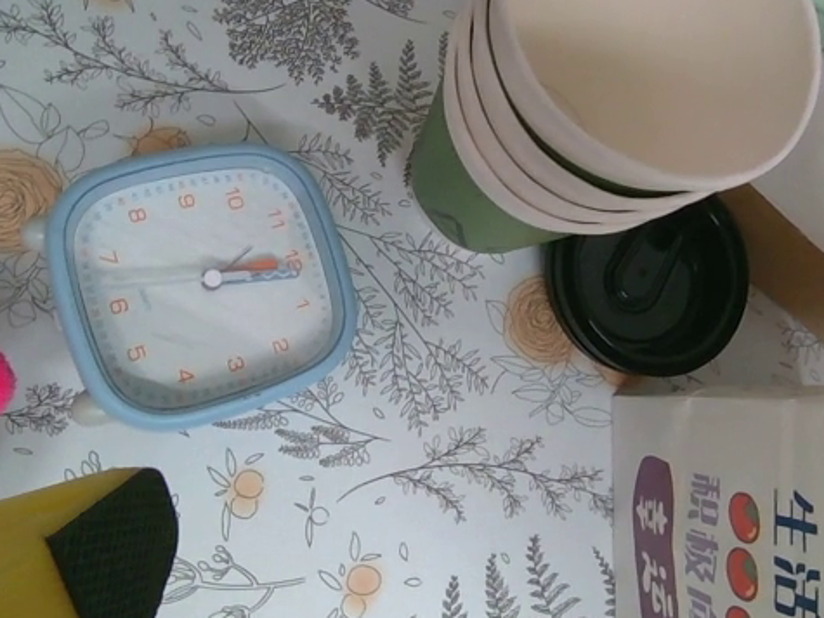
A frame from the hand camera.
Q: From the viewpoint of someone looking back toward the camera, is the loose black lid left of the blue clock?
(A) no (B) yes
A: B
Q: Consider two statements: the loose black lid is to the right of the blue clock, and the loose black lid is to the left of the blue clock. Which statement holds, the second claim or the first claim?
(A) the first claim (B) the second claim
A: A
